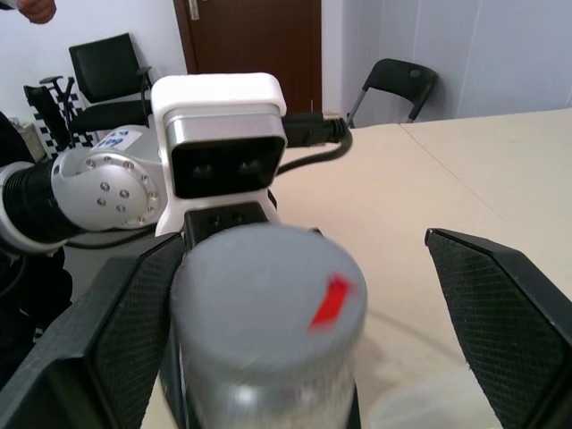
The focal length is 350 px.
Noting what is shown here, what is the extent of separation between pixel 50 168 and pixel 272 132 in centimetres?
17.4

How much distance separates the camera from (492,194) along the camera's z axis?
1.398 ft

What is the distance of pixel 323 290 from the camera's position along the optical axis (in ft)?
0.269

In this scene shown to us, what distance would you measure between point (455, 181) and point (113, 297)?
0.477 meters

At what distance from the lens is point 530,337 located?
2.44 inches

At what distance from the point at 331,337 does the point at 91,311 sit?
1.78 inches

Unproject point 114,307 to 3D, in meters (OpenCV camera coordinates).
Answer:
(-0.028, 0.017, 0.061)

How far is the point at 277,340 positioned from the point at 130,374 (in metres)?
0.028

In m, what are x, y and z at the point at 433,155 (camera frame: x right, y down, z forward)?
(0.233, -0.084, 0.528)

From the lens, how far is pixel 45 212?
225 mm

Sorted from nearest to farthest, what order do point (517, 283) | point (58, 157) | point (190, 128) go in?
point (517, 283), point (190, 128), point (58, 157)

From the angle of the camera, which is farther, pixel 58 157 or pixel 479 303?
pixel 58 157

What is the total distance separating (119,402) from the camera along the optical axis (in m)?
0.061

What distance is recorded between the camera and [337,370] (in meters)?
0.075

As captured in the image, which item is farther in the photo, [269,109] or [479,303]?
[269,109]

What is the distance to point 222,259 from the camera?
0.283 feet

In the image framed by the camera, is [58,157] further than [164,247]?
Yes

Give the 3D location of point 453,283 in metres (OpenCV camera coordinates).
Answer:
(0.044, 0.018, 0.088)

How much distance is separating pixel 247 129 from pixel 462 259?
76 mm

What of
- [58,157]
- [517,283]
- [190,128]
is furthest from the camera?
[58,157]

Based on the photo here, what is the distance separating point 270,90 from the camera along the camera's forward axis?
12.4 cm

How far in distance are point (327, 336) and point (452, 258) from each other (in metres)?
0.040

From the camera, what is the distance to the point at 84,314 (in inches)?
2.37
